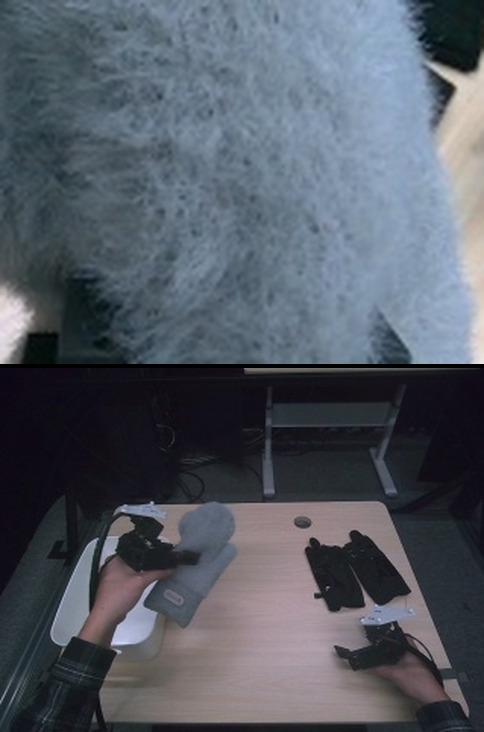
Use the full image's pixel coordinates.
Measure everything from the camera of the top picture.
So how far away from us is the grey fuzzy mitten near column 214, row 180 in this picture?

7.8 cm

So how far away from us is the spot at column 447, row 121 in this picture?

47.8 cm

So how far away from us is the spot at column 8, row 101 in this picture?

8.7 cm

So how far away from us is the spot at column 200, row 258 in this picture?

7.8 cm

